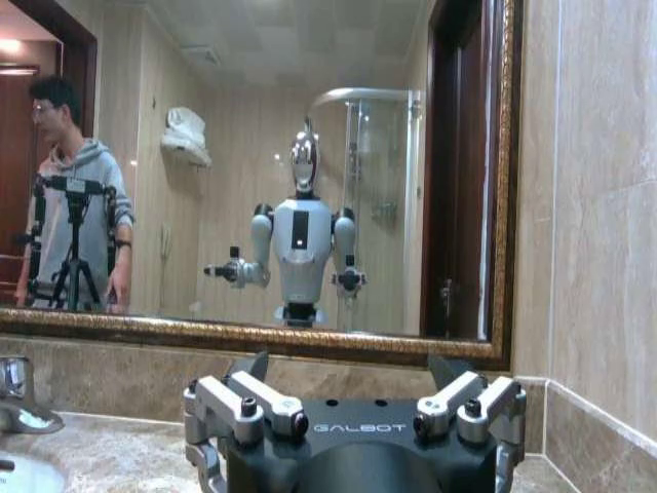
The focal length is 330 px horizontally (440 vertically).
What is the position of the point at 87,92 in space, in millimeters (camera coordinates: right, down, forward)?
(-859, -427, 1167)

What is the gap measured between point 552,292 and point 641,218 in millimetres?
204

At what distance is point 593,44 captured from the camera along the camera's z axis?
48.8cm

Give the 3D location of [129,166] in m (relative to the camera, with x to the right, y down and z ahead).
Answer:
(-0.746, -0.242, 1.228)

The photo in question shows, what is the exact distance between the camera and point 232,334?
1.950 ft

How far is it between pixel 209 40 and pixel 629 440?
1591 mm

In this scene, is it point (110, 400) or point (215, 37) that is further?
point (215, 37)

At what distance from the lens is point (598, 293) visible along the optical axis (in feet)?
1.552

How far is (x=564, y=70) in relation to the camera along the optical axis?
56.0 centimetres

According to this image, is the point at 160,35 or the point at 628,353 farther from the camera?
the point at 160,35

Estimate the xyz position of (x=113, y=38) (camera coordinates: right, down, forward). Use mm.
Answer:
(-820, -610, 1246)

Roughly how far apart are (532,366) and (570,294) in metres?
0.147

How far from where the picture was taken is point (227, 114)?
1.589 m

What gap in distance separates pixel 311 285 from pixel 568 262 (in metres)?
0.676

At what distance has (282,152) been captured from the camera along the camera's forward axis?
1.548 meters

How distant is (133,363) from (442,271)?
2.656 ft

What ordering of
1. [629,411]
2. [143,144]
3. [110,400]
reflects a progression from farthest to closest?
[143,144] → [110,400] → [629,411]

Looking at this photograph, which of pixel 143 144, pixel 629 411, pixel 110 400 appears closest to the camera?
pixel 629 411

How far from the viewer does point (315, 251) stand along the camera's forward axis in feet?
3.349

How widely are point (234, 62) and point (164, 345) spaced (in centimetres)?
119.4

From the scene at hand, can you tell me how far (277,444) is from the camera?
0.116m

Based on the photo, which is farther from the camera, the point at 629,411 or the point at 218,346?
the point at 218,346

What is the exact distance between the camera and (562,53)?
56.2cm
